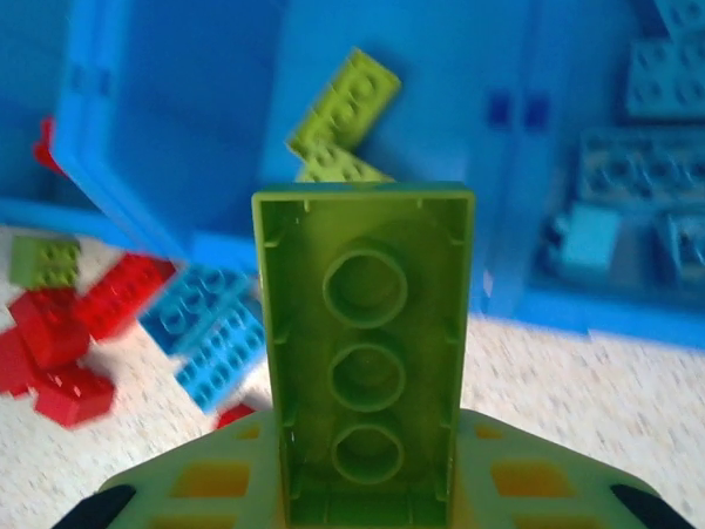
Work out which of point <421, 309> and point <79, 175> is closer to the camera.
point <421, 309>
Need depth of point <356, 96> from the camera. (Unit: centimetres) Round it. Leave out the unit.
25
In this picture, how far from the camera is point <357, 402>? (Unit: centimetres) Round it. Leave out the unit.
8
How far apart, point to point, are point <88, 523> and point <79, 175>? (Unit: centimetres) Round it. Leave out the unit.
16
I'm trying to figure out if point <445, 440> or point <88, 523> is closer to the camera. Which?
point <88, 523>
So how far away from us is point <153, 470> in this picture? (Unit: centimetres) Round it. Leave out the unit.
7
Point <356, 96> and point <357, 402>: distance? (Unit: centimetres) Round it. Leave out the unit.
20
